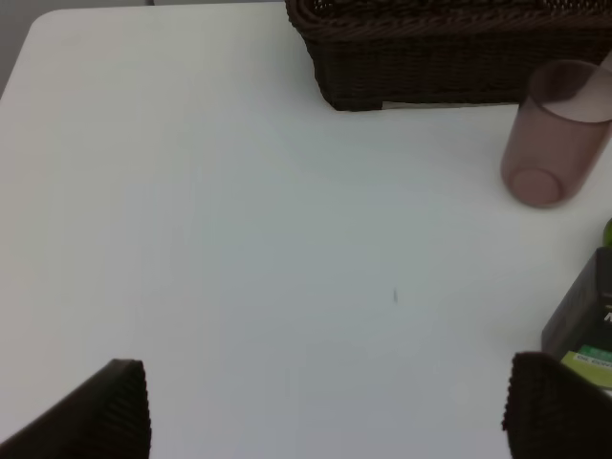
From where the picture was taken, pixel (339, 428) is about 383 mm away.
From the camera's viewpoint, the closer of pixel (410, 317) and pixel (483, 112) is pixel (410, 317).
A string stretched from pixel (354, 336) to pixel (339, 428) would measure 69 mm.
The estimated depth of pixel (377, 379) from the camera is 404 mm.
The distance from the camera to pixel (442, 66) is 517 mm.
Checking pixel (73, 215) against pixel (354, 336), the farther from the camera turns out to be pixel (73, 215).
